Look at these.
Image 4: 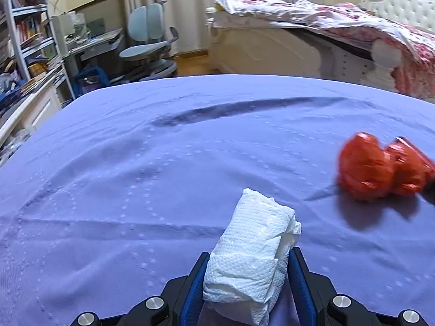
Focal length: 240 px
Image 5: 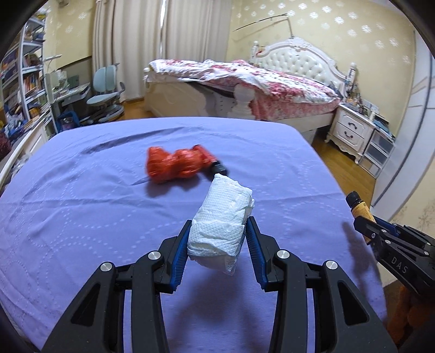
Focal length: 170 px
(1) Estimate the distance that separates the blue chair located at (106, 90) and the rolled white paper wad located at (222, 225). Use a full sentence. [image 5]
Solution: Between the blue chair located at (106, 90) and the rolled white paper wad located at (222, 225), the distance is 2596 mm.
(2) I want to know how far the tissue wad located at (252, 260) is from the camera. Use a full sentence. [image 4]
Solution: The estimated depth of the tissue wad located at (252, 260) from the camera is 95 mm.
